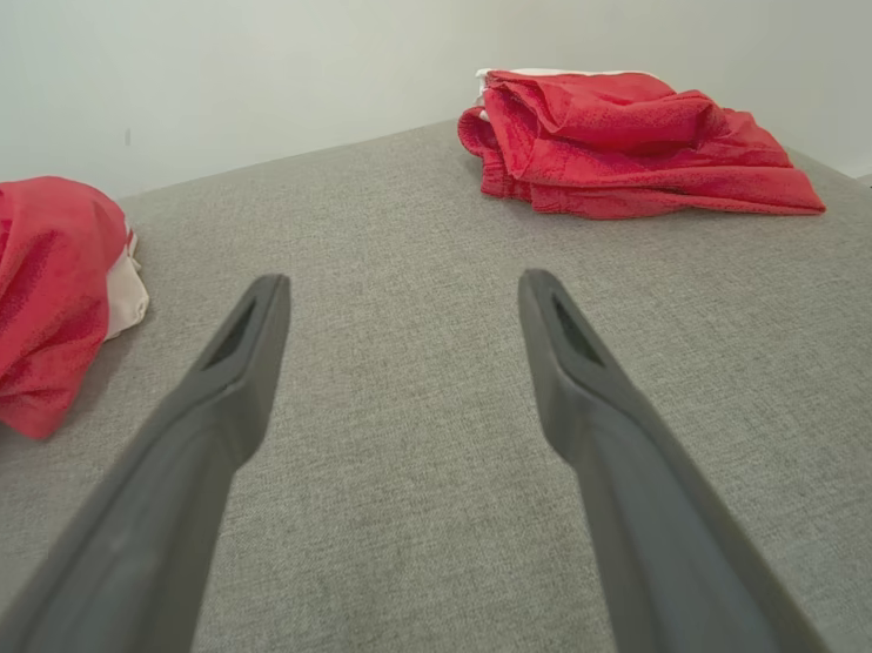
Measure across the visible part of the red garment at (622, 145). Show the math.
Physical span ≈ 17.6 cm
Endpoints: (462, 142), (781, 148)
Apparent span = √((781 − 462)² + (148 − 142)²) = 319 px
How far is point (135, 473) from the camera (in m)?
0.07
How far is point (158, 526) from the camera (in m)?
0.06
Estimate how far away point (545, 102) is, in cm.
31.0
